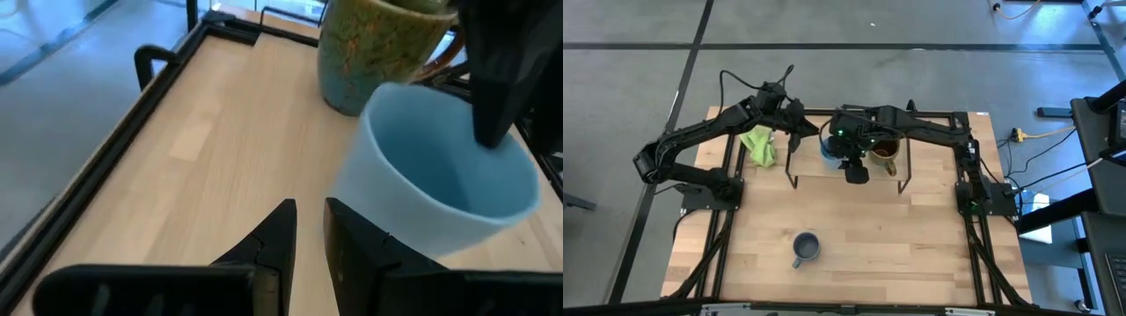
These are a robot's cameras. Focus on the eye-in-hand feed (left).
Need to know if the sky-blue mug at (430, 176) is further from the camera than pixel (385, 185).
Yes

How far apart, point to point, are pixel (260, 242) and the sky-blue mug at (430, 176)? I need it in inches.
6.4 inches

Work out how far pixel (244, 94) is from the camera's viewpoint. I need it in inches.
11.2 inches

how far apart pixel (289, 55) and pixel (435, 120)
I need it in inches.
8.8 inches

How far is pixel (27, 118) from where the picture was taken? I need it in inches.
58.7 inches

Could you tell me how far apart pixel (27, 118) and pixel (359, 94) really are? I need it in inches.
74.4 inches

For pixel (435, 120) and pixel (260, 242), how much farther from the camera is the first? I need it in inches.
4.1 inches

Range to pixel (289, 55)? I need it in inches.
13.8 inches

